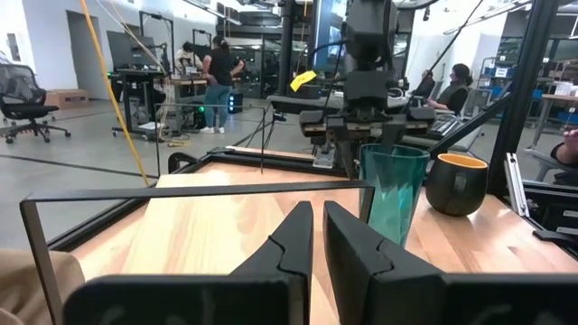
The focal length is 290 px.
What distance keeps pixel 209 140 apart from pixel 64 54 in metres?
3.20

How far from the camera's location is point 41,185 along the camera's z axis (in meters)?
2.63

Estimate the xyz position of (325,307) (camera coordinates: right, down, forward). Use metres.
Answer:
(0.032, 0.131, 0.268)

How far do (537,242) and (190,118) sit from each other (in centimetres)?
485.4

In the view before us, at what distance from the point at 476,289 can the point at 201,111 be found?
5065mm

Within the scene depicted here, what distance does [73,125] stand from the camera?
4.69 m

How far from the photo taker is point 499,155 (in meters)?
0.68

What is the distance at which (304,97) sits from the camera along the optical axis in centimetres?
123.5

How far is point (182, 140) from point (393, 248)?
15.186ft

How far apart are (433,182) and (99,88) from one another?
21.395ft

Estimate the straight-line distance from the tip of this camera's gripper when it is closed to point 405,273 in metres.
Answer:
0.05

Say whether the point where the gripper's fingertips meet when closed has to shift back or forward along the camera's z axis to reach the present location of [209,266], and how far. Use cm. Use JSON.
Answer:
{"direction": "forward", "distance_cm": 20.2}

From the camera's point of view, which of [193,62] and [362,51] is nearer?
[362,51]

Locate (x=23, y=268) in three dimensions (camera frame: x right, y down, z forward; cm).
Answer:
(-19.4, 7.5, 21.0)

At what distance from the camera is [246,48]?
506.6cm

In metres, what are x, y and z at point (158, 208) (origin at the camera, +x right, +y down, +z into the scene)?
(-0.196, 0.064, 0.430)

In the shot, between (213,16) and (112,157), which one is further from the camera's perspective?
(213,16)

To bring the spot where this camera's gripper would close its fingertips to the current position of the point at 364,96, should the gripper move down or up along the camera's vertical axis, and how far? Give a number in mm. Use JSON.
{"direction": "up", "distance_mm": 104}

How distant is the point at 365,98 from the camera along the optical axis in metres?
0.36

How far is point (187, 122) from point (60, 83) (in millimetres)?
2487

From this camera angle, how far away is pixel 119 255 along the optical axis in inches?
15.31

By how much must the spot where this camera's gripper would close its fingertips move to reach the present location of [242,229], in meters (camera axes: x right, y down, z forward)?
(-0.075, 0.067, 0.281)

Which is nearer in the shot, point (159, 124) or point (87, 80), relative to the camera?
point (159, 124)

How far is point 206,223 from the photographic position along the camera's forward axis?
400mm

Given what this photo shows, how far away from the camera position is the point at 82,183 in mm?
2738

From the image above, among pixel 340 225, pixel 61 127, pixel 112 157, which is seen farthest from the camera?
pixel 61 127

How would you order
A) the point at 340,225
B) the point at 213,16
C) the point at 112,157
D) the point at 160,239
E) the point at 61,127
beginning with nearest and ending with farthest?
the point at 340,225 → the point at 160,239 → the point at 112,157 → the point at 61,127 → the point at 213,16
